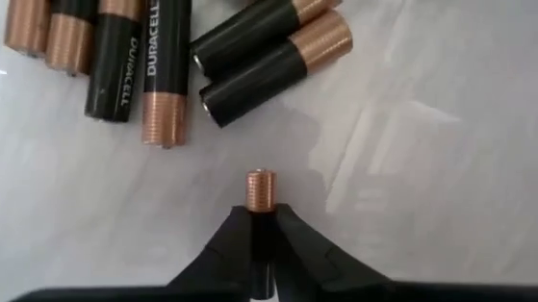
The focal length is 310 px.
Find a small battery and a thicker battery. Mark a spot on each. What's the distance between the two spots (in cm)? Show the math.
Small battery: at (79, 34), depth ≈ 8.4 cm
Thicker battery: at (119, 18), depth ≈ 8.2 cm
Offset in the image plane ≈ 1.2 cm
Depth offset = 8.4 - 8.2 = 0.2 cm
Total distance = √(offset in the image plane² + depth offset²) = √(1.2² + 0.2²) = 1.2 cm
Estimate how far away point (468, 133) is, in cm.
8.8
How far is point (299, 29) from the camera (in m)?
0.086
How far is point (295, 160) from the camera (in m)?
0.092
